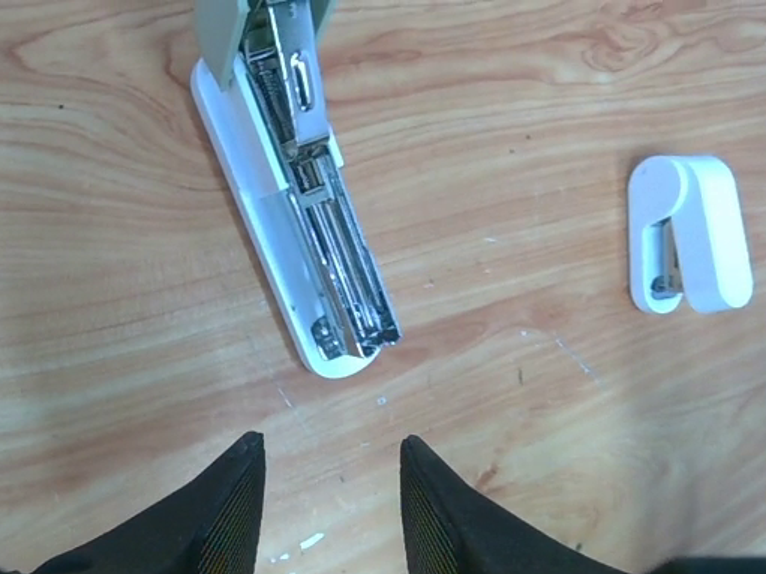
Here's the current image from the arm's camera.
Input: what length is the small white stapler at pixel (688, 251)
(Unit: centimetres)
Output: 6.0 cm, roughly.
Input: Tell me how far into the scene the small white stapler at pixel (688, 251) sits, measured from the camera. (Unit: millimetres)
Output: It's 259 mm away.
